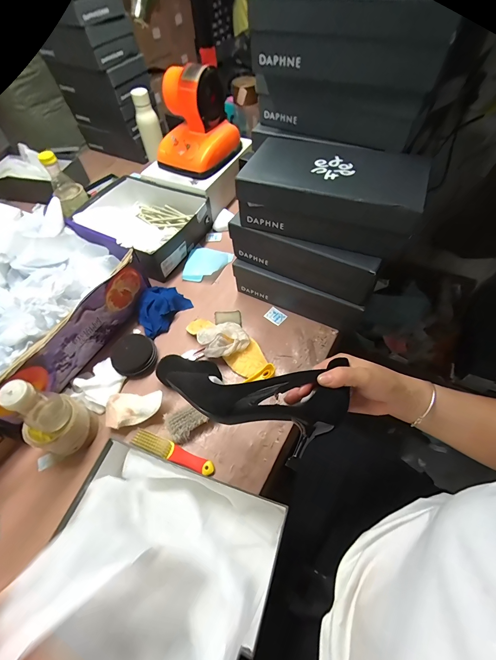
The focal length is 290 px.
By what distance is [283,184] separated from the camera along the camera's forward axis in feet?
1.55

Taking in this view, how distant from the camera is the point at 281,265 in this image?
602 millimetres

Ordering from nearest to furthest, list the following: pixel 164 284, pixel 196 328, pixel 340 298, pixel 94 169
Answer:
pixel 340 298
pixel 196 328
pixel 164 284
pixel 94 169

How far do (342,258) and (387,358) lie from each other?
0.52 m

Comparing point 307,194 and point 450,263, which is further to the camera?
point 450,263

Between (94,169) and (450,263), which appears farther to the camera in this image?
(94,169)

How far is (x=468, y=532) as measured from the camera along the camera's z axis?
0.744 feet

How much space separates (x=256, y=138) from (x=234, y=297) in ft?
1.10

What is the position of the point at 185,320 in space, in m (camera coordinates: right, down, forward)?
(-0.146, -0.022, 0.687)

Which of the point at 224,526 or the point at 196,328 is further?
the point at 196,328

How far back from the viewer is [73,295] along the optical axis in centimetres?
66.4

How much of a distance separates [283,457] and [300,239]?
404 millimetres

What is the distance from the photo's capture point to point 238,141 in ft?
2.78

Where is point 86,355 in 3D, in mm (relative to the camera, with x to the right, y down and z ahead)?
(-341, 53, 624)

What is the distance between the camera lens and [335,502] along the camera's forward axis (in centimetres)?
45.4

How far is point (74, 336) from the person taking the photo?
0.57m

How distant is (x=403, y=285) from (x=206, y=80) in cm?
80.3

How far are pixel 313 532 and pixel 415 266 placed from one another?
937mm

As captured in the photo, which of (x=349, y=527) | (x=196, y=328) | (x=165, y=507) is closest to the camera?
(x=165, y=507)

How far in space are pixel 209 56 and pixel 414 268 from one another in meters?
0.88

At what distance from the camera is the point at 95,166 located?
1135 millimetres

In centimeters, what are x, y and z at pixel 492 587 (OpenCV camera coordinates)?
(16.1, 17.0, 19.4)

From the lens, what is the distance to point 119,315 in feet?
2.16
